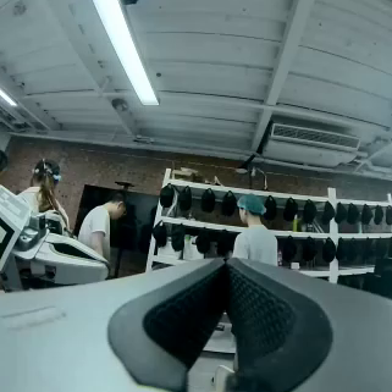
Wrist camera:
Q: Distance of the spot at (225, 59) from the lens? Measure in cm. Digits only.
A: 143
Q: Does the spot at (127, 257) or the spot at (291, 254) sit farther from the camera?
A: spot at (127, 257)
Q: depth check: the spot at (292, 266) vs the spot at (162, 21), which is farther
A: spot at (292, 266)
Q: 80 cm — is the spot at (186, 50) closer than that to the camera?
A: no
